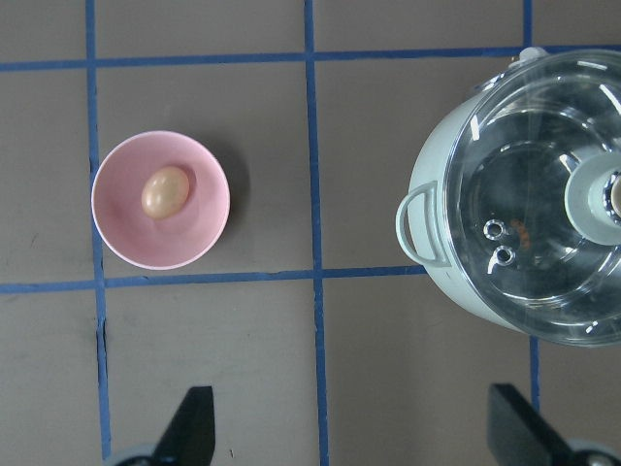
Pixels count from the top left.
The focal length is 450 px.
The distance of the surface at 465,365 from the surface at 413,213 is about 19 cm.
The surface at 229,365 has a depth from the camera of 51 cm.
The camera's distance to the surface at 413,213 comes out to 45 cm.
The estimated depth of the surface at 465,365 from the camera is 50 cm.
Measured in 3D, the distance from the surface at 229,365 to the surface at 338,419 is 14 cm.
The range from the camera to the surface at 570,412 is 50 cm.
